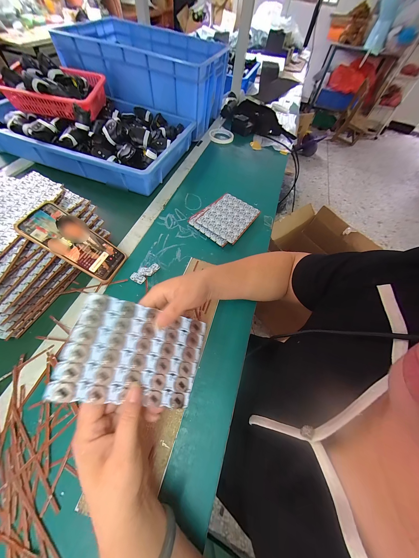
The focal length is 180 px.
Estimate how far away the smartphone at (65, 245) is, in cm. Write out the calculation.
Edge pixels: (28, 214), (119, 268)
Real size across the line of sight ≈ 20.3 cm
Apparent size = √((119 - 28)² + (268 - 214)²) = 106 px
Distance = focal length · real size / apparent size = 180 · 20.3 / 106 = 34.5 cm
